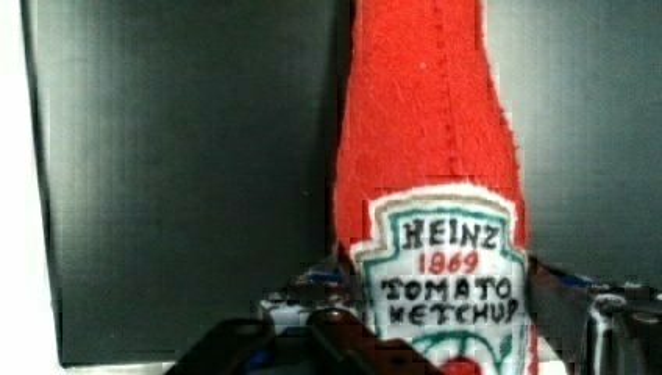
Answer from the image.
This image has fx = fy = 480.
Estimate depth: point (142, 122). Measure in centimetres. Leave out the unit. 17.8
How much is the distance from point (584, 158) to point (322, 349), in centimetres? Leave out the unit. 15.5
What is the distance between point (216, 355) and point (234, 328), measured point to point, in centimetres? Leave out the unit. 1.0
